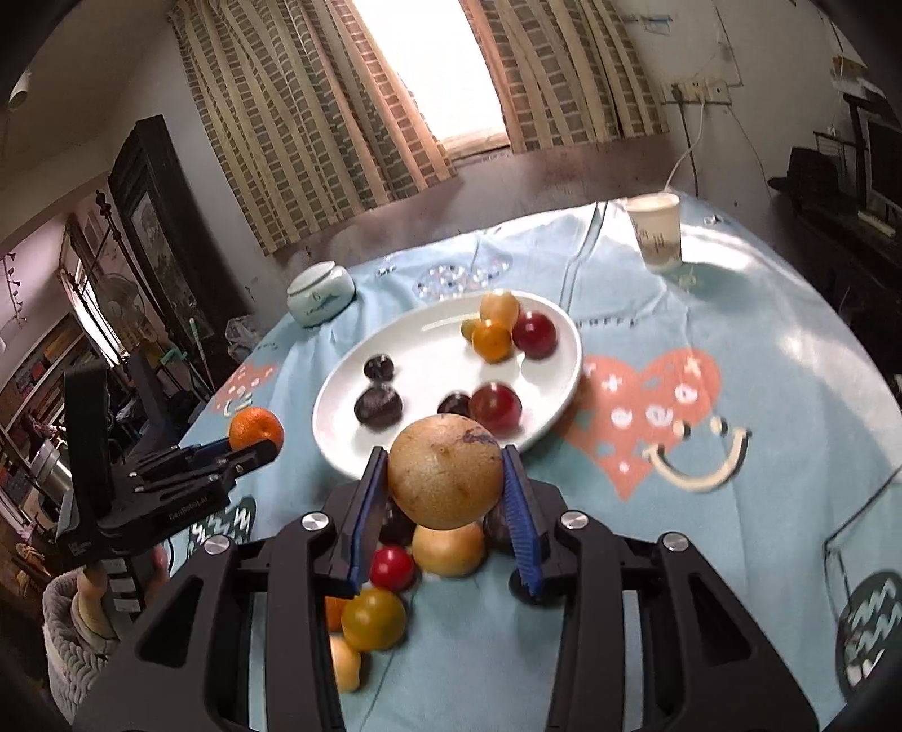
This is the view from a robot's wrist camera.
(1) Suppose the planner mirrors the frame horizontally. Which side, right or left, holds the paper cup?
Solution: left
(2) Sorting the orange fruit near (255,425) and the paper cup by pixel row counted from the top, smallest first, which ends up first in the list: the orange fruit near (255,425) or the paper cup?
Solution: the paper cup
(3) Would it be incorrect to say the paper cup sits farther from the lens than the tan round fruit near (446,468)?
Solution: no
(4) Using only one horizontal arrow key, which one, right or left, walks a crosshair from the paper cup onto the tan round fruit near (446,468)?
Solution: left
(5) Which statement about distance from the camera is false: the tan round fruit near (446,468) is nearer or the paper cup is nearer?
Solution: the paper cup is nearer
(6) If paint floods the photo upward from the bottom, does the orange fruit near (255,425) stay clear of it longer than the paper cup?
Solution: no
